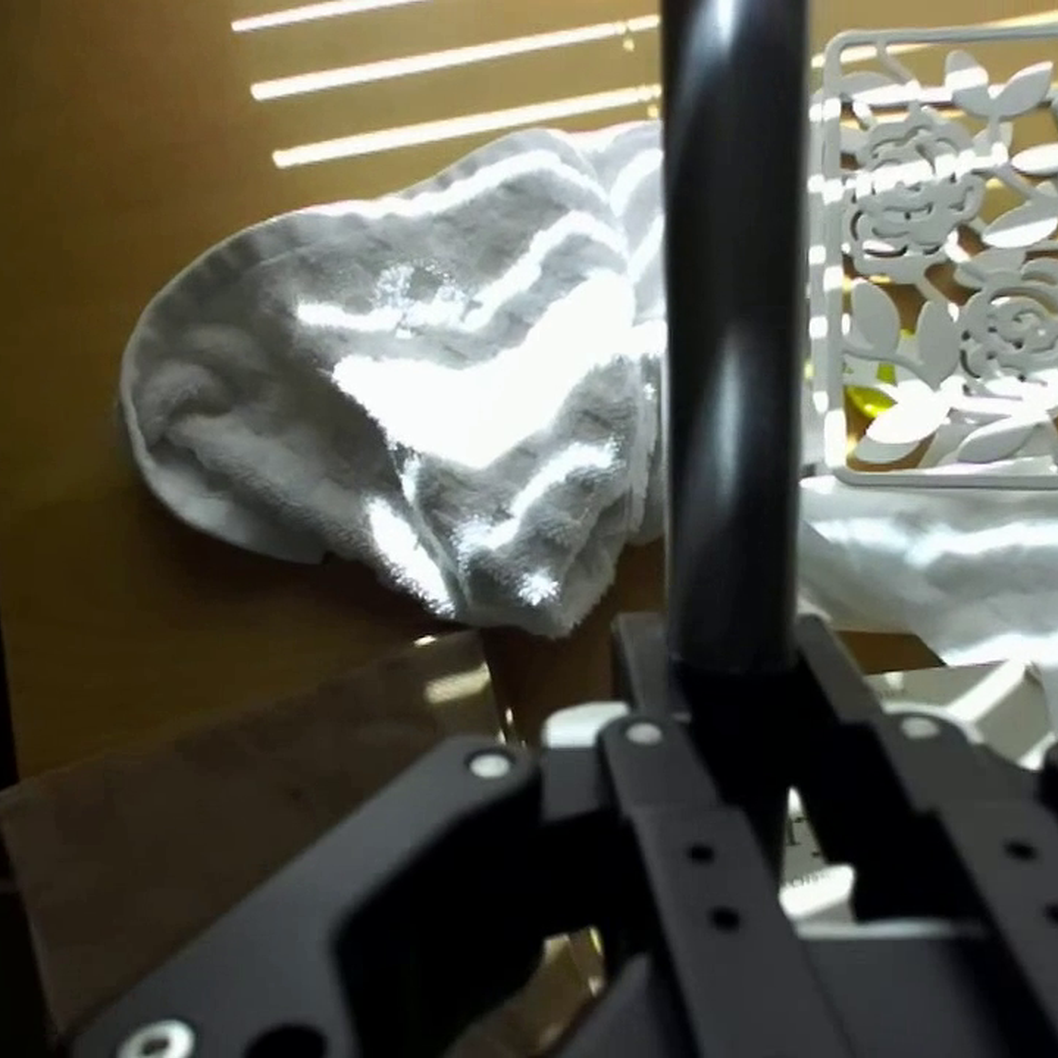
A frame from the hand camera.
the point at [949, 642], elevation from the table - 19 mm
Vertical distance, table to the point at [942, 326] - 28 mm
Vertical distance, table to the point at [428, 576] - 16 mm
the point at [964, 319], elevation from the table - 29 mm
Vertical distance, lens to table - 354 mm
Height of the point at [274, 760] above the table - 0 mm
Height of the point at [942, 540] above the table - 31 mm
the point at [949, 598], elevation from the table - 25 mm
